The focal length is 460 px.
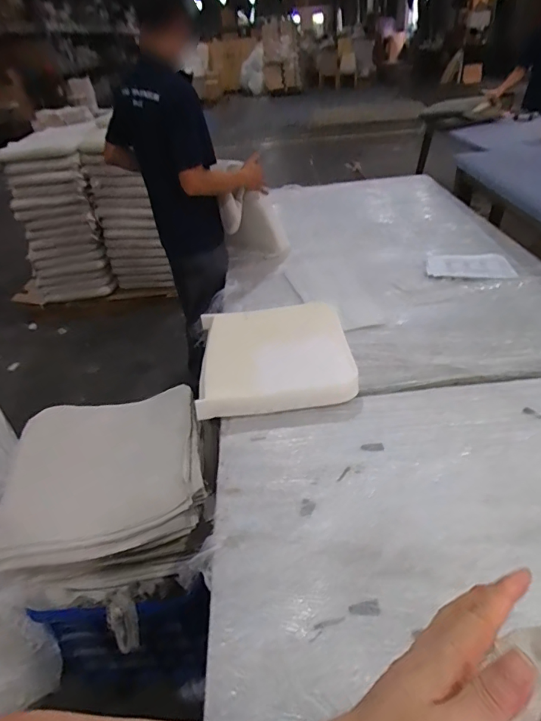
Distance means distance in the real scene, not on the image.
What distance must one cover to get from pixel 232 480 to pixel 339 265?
3.700 feet

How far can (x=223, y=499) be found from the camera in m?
0.98

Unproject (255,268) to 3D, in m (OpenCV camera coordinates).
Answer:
(-0.061, -0.387, 1.947)

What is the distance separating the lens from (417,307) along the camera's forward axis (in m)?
1.57

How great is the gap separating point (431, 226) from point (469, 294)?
2.433 feet

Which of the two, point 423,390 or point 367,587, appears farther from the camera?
point 423,390

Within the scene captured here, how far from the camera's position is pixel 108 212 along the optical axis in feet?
8.86

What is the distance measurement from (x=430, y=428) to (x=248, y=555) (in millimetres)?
515

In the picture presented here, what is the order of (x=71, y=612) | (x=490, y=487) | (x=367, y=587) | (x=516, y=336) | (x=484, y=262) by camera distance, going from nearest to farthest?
(x=367, y=587)
(x=490, y=487)
(x=71, y=612)
(x=516, y=336)
(x=484, y=262)

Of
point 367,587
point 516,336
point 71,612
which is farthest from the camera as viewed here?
point 516,336

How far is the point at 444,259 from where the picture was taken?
1.83 meters

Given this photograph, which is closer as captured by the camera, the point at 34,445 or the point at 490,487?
the point at 490,487

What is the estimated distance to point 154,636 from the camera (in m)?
1.14

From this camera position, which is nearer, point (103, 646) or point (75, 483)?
point (103, 646)

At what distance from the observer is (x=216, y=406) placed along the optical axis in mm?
1181

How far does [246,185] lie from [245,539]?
133.3 cm

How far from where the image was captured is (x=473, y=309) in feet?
4.84

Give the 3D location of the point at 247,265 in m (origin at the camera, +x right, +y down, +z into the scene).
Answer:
(-0.098, -0.406, 1.975)

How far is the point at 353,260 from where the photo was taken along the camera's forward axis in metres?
1.90

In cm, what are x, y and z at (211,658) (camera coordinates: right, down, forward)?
(-9.4, 47.1, 73.1)

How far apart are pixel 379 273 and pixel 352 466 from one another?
3.209 ft

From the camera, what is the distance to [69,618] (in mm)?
1099

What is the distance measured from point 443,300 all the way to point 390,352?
1.218ft
